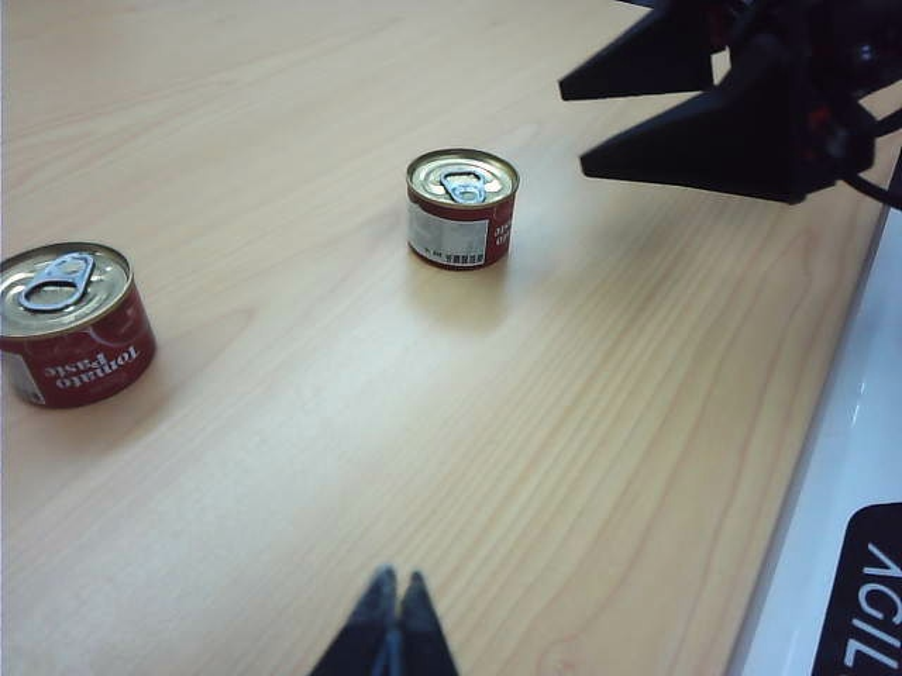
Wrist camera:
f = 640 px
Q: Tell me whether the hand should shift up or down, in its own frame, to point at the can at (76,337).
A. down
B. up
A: A
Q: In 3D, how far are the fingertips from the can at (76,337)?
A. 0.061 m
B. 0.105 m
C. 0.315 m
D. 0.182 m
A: D
